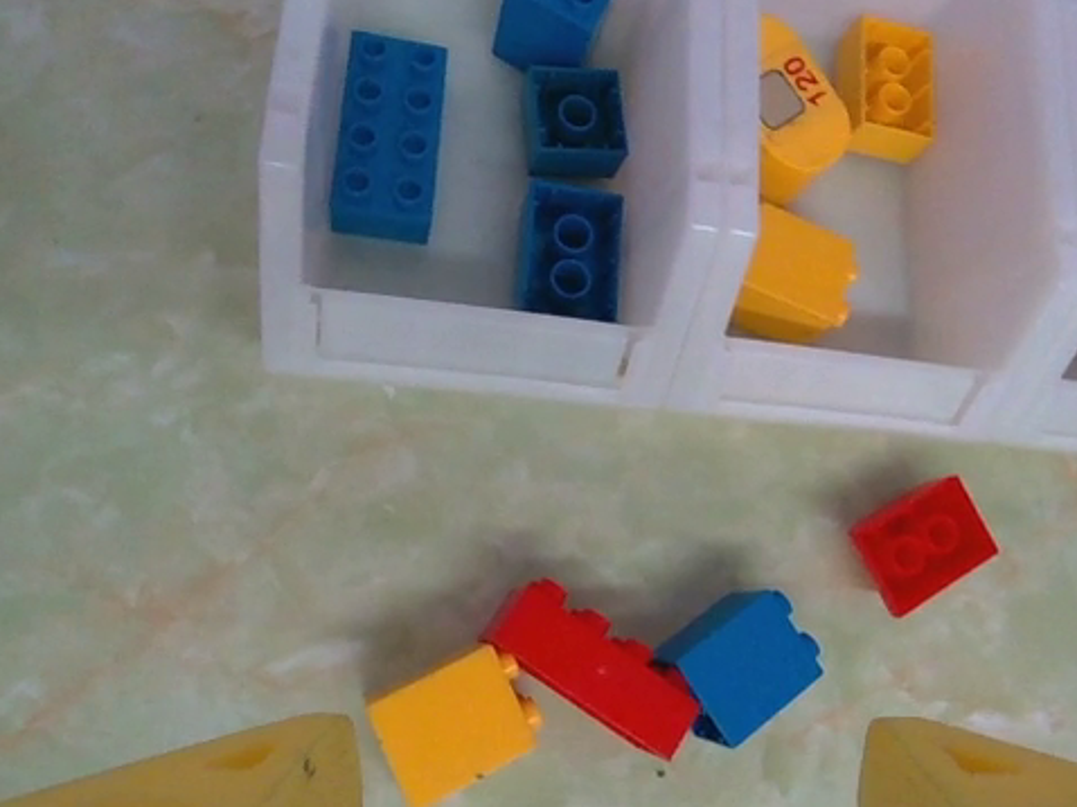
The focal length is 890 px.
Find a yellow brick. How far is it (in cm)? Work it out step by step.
Pixel: (454, 724)
Edges: (387, 761), (519, 693)
Size in pixels = sqrt((519 - 387)^2 + (761 - 693)^2) = 148 px
Real size: about 4.0 cm
Depth = focal length * real size / size in pixels = 890 * 4.0 / 148 = 24.1 cm
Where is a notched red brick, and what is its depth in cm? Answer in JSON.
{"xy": [595, 666], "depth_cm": 25.8}
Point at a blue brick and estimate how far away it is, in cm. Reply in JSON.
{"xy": [740, 666], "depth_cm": 26.9}
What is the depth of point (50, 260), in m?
0.271
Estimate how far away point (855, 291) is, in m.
0.341
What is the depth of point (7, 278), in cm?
26.7
